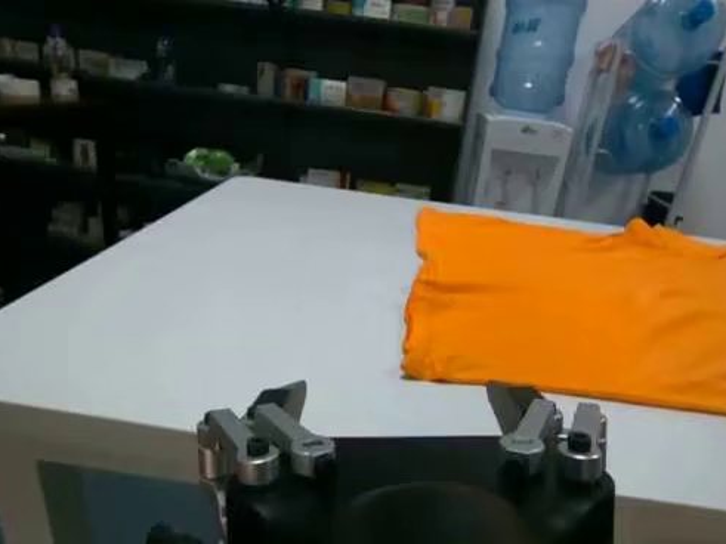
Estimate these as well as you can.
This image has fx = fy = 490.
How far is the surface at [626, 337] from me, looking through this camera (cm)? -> roughly 42.7 centimetres
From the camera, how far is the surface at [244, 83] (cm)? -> roughly 209.8 centimetres
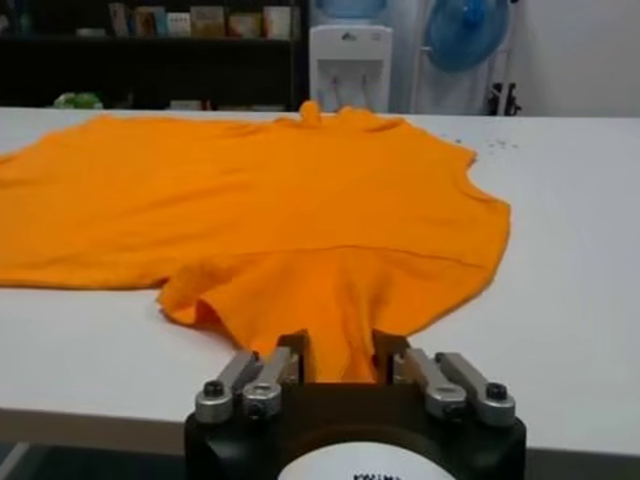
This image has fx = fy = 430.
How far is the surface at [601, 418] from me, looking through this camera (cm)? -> roughly 19.5 centimetres
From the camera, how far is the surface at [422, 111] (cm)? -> roughly 197.0 centimetres
